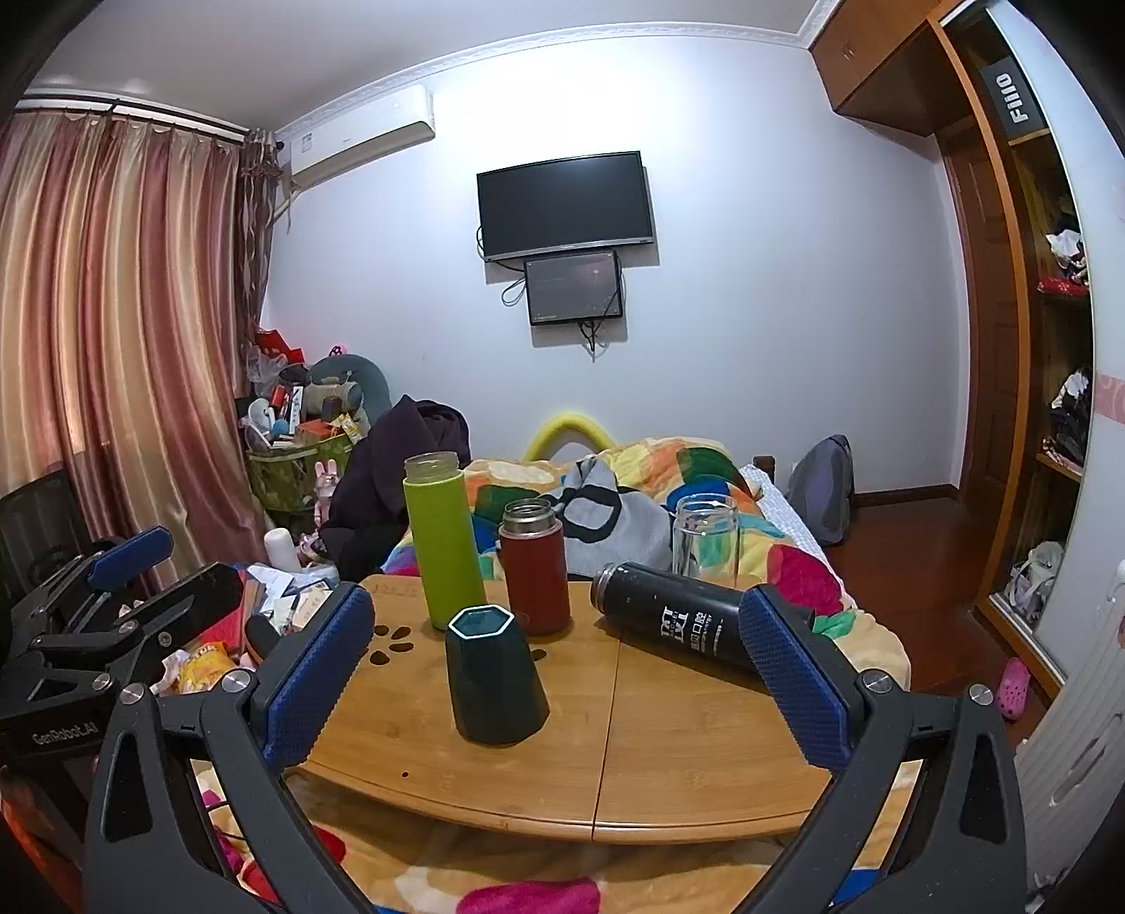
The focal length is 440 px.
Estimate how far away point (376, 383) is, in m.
1.95
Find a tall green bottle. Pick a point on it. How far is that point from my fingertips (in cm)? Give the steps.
Where the fingertips would meet: at (556, 587), depth ≈ 12.9 cm
Tall green bottle: at (443, 541), depth ≈ 40.8 cm
Forward = object depth - fingertip depth = 40.8 - 12.9 = 27.9 cm
Right of the fingertips ≈ -10.7 cm
Down from the fingertips ≈ 3.5 cm
Distance = sqrt(forward^2 + right^2 + down^2) = sqrt(27.9^2 + (-10.7)^2 + 3.5^2) = 30.1 cm
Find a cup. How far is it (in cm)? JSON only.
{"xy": [704, 528], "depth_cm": 38.6}
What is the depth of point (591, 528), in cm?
71.8
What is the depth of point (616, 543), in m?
0.69
